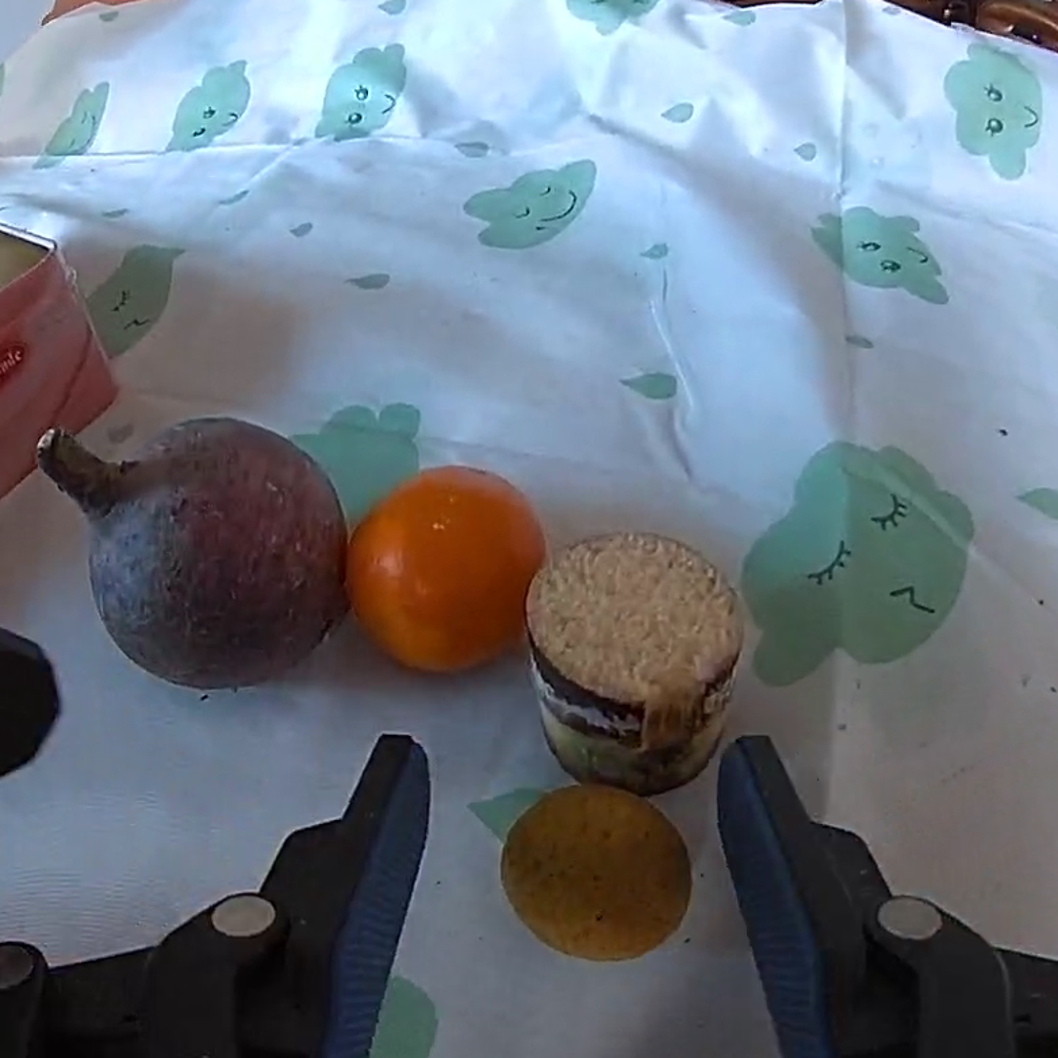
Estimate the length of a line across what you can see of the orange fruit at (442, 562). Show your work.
Actual size: about 3.5 cm
Opposite edges: (414, 667), (469, 468)
Size in pixels = sqrt((469 - 414)^2 + (667 - 468)^2) = 206 px
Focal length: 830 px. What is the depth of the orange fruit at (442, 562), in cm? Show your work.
Distance = focal length * actual size / size in pixels = 830 * 3.5 / 206 = 14.1 cm
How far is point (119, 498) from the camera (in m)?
0.122
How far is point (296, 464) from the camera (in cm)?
13.4
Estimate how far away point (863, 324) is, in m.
0.219
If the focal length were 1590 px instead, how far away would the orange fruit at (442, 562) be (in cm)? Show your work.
Distance = focal length * actual size / size in pixels = 1590 * 3.5 / 206 = 27.0 cm
